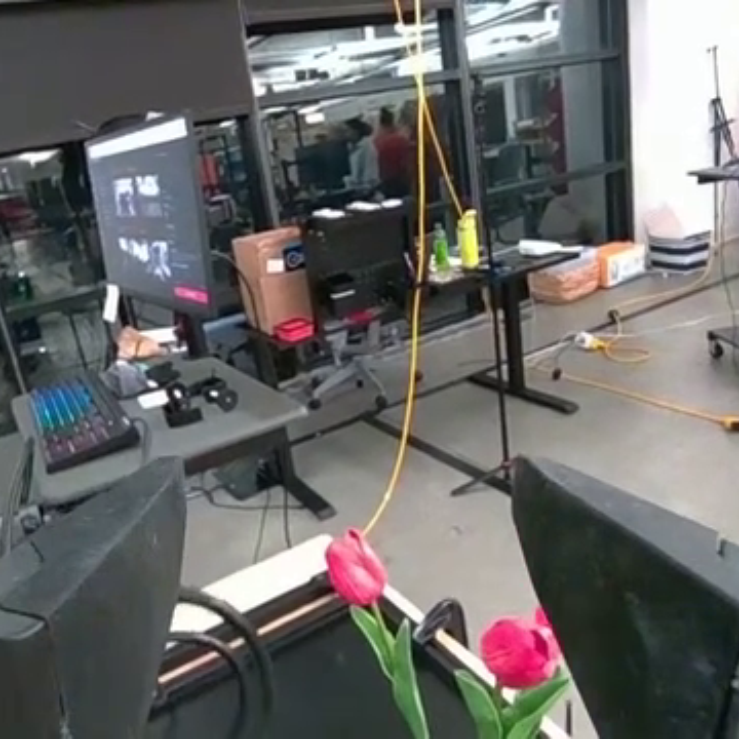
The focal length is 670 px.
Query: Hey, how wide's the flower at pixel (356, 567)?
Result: The flower at pixel (356, 567) measures 0.036m across.
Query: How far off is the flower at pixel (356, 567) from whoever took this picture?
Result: From where the picture was taken, the flower at pixel (356, 567) is about 0.440m away.
